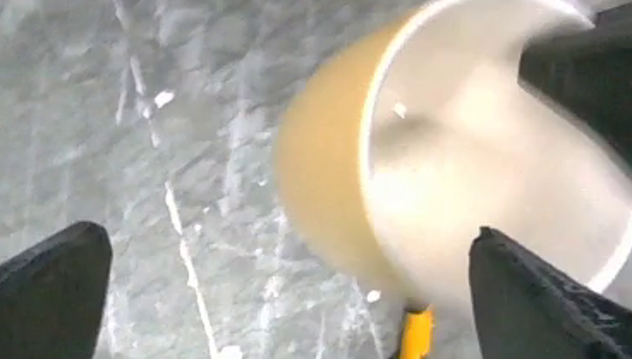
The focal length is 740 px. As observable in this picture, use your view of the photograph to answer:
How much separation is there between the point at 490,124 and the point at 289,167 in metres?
0.063

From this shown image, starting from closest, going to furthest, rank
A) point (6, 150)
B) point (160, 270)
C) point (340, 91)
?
point (340, 91) < point (6, 150) < point (160, 270)

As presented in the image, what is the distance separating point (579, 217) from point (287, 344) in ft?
0.652

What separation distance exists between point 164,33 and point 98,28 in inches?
1.12

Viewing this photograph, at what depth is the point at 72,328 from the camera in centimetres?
12.6

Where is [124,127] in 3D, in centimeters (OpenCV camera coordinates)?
(-8.5, -2.3, 32.9)

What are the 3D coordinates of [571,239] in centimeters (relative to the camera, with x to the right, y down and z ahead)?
(6.6, 1.6, 19.4)

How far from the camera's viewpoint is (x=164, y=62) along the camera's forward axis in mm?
333

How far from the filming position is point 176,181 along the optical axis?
338mm

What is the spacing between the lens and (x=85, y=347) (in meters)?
0.134

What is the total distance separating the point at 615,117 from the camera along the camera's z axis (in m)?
0.175

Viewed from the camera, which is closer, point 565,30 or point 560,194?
point 565,30

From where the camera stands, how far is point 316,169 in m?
0.178

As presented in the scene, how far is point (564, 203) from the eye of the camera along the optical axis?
0.199 meters

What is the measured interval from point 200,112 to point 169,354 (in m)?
0.112

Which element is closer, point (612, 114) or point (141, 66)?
point (612, 114)

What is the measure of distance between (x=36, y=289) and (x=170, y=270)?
232 mm

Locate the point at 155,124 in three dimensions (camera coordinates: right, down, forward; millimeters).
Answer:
(-72, -25, 334)

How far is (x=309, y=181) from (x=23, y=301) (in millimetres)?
88

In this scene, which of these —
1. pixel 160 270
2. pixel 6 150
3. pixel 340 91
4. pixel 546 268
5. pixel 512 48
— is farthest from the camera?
pixel 160 270

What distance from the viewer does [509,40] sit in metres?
0.194

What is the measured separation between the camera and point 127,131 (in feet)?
1.082

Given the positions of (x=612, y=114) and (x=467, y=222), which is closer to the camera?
(x=612, y=114)
